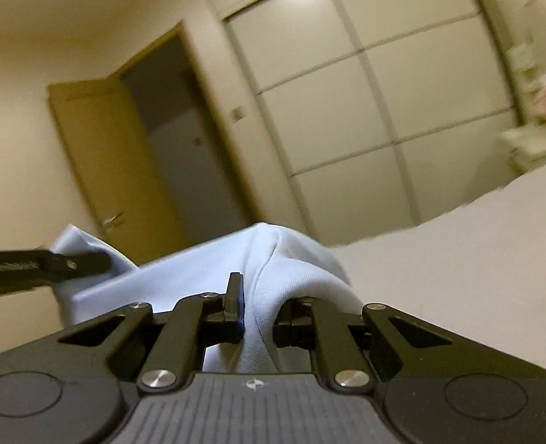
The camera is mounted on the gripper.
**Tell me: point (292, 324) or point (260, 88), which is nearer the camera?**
Point (292, 324).

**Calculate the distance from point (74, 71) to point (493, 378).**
About 304 cm.

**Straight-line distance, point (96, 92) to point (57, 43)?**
About 63 cm.

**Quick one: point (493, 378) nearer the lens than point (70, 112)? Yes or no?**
Yes.

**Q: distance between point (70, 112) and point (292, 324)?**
About 263 cm.

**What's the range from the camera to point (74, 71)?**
About 218 cm.

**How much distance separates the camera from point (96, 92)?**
About 228 cm.

